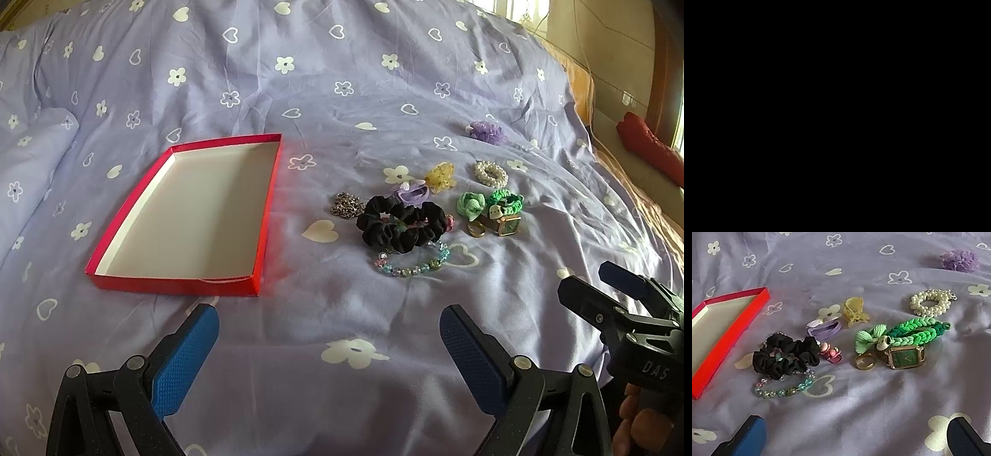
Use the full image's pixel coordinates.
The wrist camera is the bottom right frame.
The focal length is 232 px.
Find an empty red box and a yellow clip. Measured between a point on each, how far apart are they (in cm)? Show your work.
Empty red box: pixel (721, 354), depth ≈ 32.2 cm
Yellow clip: pixel (855, 315), depth ≈ 30.3 cm
Offset in the image plane ≈ 21.8 cm
Depth offset = 32.2 - 30.3 = 1.9 cm
Distance = √(offset in the image plane² + depth offset²) = √(21.8² + 1.9²) = 21.9 cm
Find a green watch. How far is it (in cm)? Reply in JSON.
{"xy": [905, 357], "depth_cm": 23.7}
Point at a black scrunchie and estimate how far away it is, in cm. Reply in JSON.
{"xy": [785, 358], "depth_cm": 25.5}
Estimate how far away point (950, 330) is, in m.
0.272
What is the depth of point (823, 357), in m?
0.278
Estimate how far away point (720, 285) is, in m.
0.543
